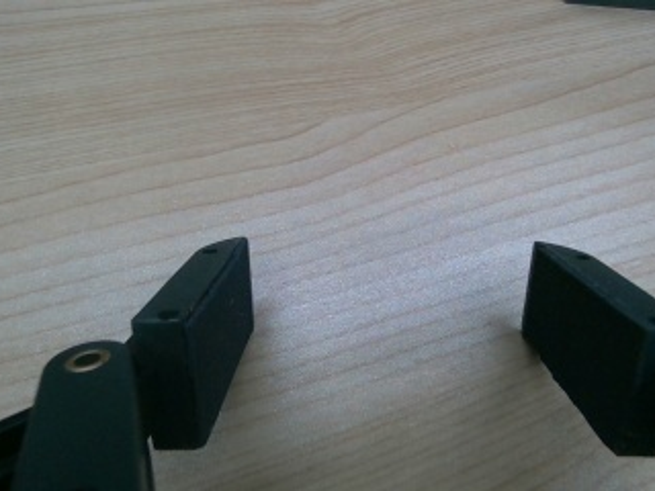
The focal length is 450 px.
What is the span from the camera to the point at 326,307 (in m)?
0.112

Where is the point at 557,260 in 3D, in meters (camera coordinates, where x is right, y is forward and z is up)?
(0.043, 0.082, -0.003)

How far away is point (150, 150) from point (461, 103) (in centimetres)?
10.0

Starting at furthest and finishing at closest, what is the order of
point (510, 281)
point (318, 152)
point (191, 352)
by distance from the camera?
point (318, 152) → point (510, 281) → point (191, 352)

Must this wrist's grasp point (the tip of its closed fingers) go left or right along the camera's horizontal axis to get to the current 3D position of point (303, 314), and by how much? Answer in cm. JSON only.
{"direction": "left", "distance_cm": 2.0}

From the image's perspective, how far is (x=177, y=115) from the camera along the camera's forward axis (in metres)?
0.144

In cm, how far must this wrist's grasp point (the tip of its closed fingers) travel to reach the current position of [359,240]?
1.3

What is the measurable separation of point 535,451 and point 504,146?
87mm

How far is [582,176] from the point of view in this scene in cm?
13.0

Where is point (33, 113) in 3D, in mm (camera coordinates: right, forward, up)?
(-94, 145, 42)

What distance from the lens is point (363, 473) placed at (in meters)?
0.093

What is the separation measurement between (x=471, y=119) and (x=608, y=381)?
97 mm

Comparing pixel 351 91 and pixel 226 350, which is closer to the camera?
pixel 226 350

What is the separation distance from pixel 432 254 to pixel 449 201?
0.061ft

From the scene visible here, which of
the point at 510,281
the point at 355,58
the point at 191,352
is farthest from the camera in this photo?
the point at 355,58

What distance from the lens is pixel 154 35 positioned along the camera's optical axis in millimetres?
163

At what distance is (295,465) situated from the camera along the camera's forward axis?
0.309 ft

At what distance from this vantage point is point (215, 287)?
0.246 ft

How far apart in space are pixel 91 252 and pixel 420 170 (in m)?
0.095

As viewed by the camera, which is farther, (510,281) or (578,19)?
(578,19)

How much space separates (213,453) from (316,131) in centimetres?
9.4

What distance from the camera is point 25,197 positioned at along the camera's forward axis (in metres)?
0.129

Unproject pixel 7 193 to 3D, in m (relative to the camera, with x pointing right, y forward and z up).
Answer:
(-0.091, 0.130, 0.015)

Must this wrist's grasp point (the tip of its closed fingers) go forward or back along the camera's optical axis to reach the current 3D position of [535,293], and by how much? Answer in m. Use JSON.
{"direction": "back", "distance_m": 0.025}

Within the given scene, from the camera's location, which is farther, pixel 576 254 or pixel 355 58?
pixel 355 58

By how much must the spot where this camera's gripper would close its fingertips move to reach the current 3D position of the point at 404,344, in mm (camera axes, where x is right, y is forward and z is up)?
(4, -6, -16)

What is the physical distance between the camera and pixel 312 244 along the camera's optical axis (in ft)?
0.396
